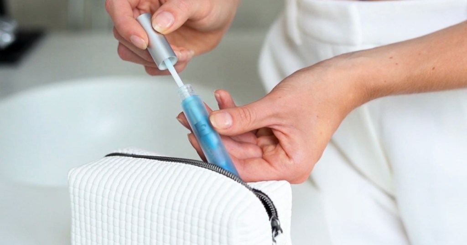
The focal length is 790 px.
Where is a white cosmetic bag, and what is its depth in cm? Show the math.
Location: (173, 204)
Edges: (70, 194), (290, 213)
Size in the image = sqrt((290 - 70)^2 + (213 - 194)^2) = 221 px
Real size: about 17.1 cm
Distance = focal length * real size / size in the image = 790 * 17.1 / 221 = 61.1 cm
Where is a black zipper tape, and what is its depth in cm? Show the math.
Location: (227, 173)
Edges: (110, 154), (276, 211)
Size in the image = sqrt((276 - 110)^2 + (211 - 154)^2) = 176 px
Real size: about 13.4 cm
Distance = focal length * real size / size in the image = 790 * 13.4 / 176 = 60.1 cm
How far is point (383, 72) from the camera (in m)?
0.714
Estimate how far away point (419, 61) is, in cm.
71.0
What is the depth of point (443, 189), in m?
0.752
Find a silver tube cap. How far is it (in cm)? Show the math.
Location: (157, 43)
Edges: (141, 14), (167, 68)
Size in the image = sqrt((167 - 141)^2 + (68 - 14)^2) = 60 px
Real size: about 5.2 cm
Distance = focal length * real size / size in the image = 790 * 5.2 / 60 = 68.5 cm
